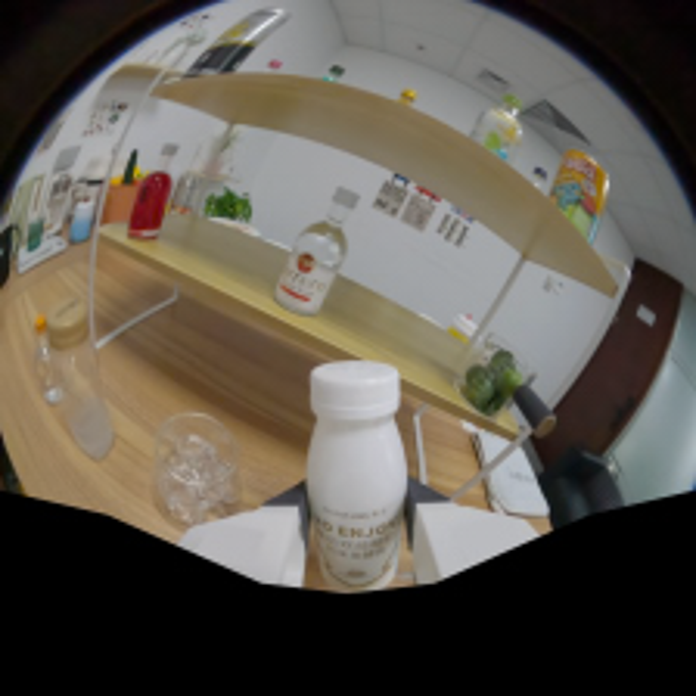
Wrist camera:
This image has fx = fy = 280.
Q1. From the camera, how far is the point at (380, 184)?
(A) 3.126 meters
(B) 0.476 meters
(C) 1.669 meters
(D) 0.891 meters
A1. C

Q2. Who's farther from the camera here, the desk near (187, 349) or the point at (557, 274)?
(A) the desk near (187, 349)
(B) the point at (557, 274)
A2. B

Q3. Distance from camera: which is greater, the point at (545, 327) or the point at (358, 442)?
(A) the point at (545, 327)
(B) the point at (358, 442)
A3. A

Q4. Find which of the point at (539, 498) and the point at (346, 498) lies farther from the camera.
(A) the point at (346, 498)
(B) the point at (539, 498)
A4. B

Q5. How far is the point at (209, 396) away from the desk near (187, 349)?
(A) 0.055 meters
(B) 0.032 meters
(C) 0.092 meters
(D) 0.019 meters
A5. C

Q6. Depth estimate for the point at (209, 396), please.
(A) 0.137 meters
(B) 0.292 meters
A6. B

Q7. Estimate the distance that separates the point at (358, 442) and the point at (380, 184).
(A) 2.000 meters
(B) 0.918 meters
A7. A

